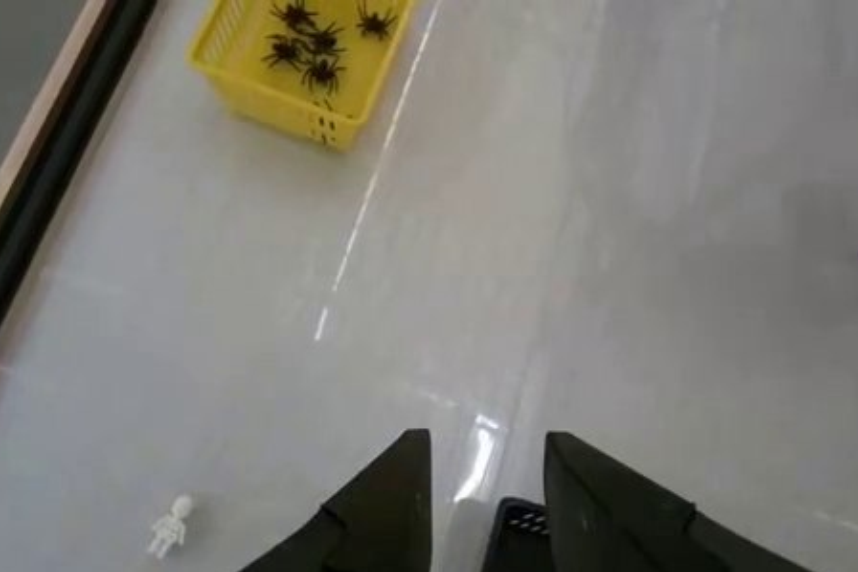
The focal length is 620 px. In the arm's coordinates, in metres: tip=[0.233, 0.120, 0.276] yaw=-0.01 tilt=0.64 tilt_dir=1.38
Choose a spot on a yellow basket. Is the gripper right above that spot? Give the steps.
Yellow basket: at (265, 94)
Going straight down, the gripper lands at: (392, 506)
Gap right in the image ~ -0.086 m
Gap up in the image ~ 0.241 m
Image right, in the arm's axes = (cos(yaw), sin(yaw)) = (cos(-0.01), sin(-0.01)) = (1.000, -0.010)
Image up, in the arm's axes = (-sin(yaw), cos(yaw)) = (0.010, 1.000)
Move = gap right * image right + gap up * image up = -0.086 * (1.000, -0.010) + 0.241 * (0.010, 1.000) = (-0.084, 0.242) m
Target = tip + move = (0.233, 0.120) + (-0.084, 0.242) = (0.149, 0.362) m
Length of the move = sqrt((-0.084)**2 + 0.242**2) = 0.256 m
Lined up (within 0.02 m)? 0.256 >= 0.02, so no
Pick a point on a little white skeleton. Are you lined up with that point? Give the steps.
Little white skeleton: at (171, 528)
Going straight down, the gripper lands at: (392, 506)
Gap right in the image ~ -0.127 m
Gap up in the image ~ -0.013 m
Image right, in the arm's axes = (cos(yaw), sin(yaw)) = (cos(-0.01), sin(-0.01)) = (1.000, -0.010)
Image up, in the arm's axes = (-sin(yaw), cos(yaw)) = (0.010, 1.000)
Move = gap right * image right + gap up * image up = -0.127 * (1.000, -0.010) + (-0.013) * (0.010, 1.000) = (-0.127, -0.012) m
Target = tip + move = (0.233, 0.120) + (-0.127, -0.012) = (0.106, 0.108) m
Length of the move = sqrt((-0.127)**2 + (-0.012)**2) = 0.128 m
Lined up (within 0.02 m)? 0.128 >= 0.02, so no
